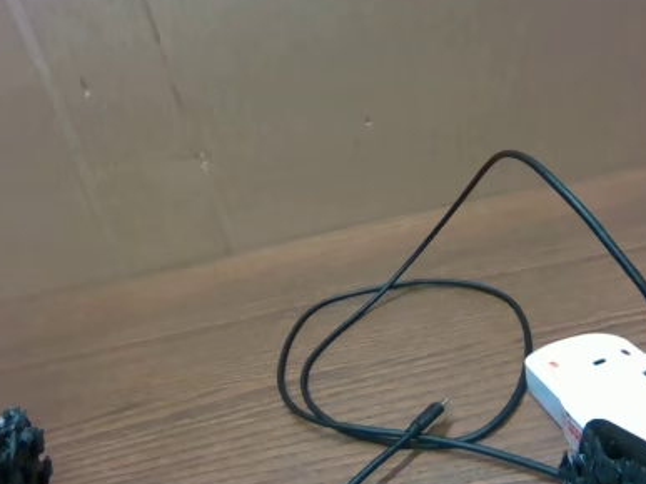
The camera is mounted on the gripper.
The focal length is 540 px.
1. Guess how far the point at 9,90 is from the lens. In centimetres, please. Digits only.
59.3
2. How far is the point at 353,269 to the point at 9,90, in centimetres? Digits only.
42.8
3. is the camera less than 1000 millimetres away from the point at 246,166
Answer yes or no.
yes
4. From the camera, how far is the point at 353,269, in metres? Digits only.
0.542
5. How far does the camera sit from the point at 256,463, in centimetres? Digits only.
34.2
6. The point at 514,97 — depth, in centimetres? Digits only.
57.3
